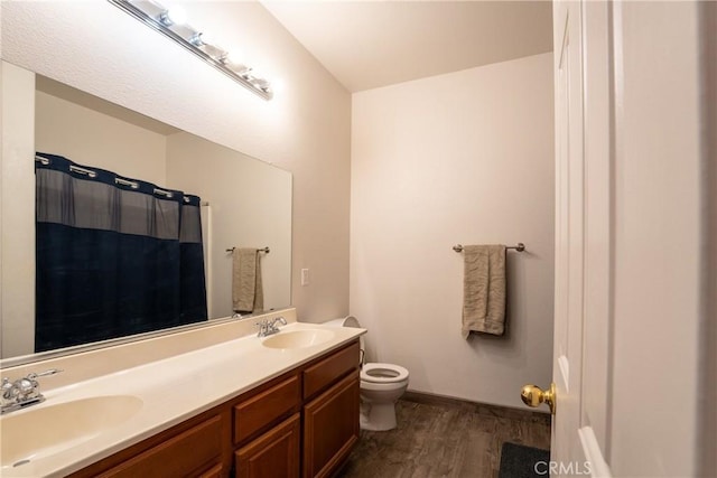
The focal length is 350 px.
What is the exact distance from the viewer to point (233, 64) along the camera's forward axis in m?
1.82

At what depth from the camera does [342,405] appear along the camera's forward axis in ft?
6.06

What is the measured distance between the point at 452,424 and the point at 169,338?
2.04m

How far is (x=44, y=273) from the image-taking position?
43.9 inches

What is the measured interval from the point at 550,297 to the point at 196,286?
92.9 inches

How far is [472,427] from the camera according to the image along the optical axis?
8.17ft

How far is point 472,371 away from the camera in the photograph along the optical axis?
2740mm

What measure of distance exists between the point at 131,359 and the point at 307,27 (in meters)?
2.17

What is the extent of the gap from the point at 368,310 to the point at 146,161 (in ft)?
7.05

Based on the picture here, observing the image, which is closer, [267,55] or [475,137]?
[267,55]

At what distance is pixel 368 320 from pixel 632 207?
2910mm

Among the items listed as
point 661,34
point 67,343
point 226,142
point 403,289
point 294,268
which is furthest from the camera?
point 403,289

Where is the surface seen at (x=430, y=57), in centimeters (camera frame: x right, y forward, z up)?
(55, 262, 138)

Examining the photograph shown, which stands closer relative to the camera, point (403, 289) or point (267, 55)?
point (267, 55)

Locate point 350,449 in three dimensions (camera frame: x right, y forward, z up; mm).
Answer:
(-47, 1921, -1172)

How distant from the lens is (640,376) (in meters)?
0.27

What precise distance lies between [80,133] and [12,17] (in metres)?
0.36

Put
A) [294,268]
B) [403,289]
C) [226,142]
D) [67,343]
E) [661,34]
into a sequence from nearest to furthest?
[661,34]
[67,343]
[226,142]
[294,268]
[403,289]

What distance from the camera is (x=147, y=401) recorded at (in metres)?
1.04

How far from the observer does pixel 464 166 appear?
110 inches

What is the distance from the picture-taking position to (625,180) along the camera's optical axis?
0.31 metres

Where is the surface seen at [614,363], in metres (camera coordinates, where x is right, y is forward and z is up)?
(0.26, 0.35, -0.12)
